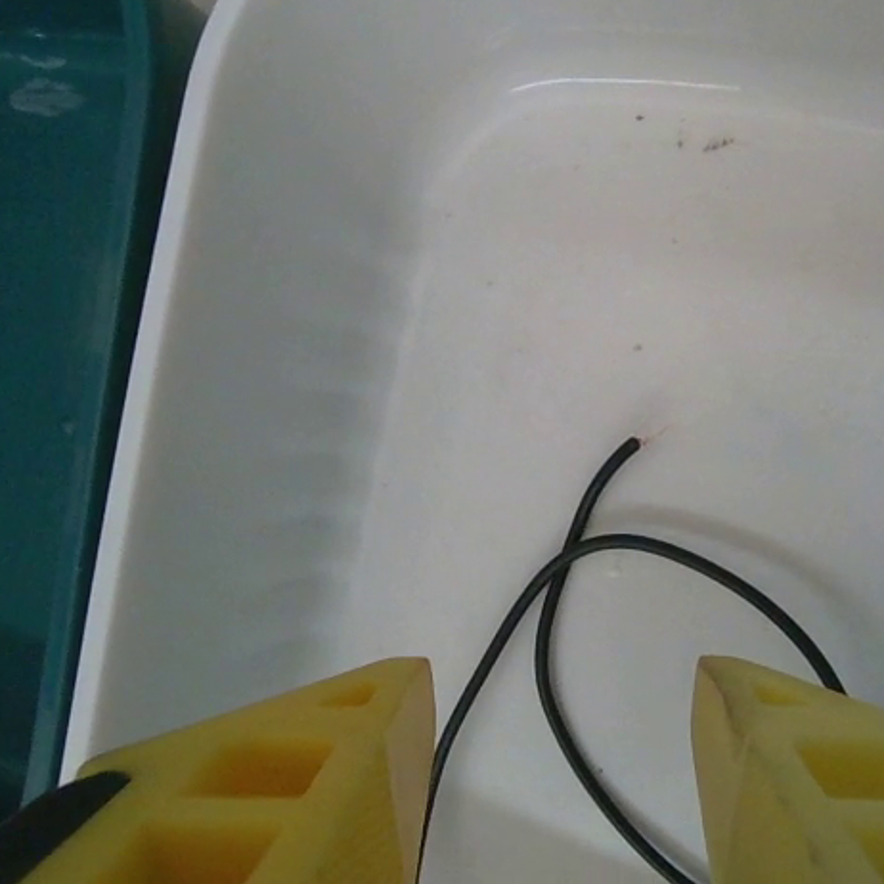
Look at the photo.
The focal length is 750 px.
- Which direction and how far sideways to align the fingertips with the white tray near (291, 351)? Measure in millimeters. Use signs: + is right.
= -59
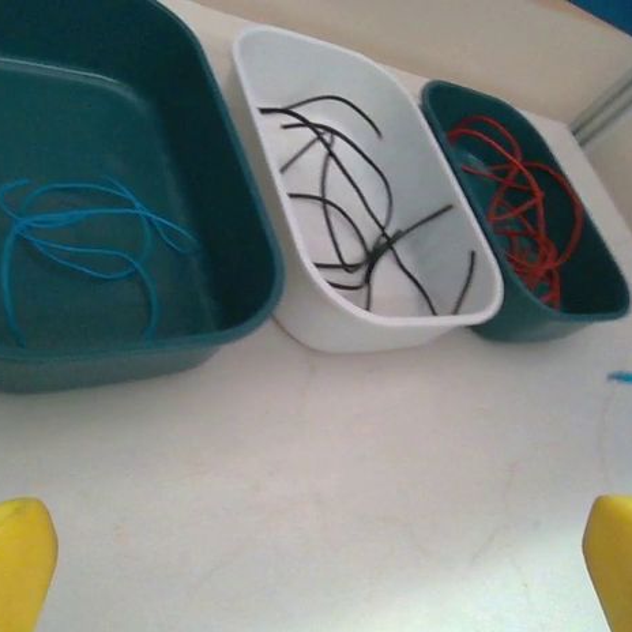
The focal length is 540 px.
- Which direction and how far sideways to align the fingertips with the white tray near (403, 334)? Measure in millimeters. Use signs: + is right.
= 54
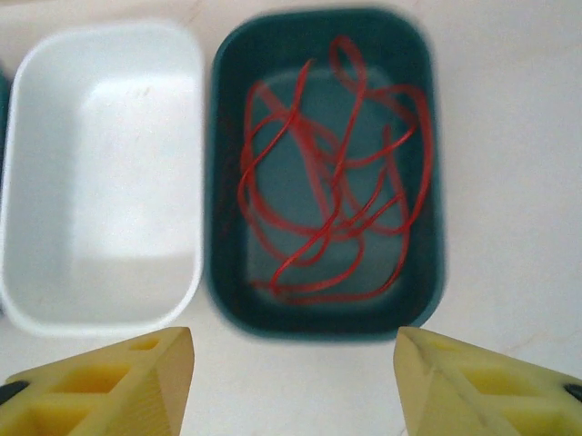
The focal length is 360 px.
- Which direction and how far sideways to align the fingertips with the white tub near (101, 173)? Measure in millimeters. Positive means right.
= -183
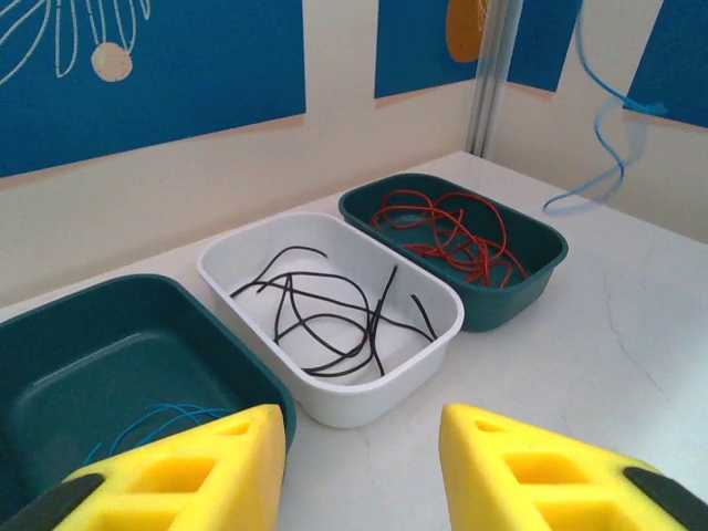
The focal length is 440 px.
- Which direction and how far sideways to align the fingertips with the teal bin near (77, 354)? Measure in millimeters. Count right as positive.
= -248
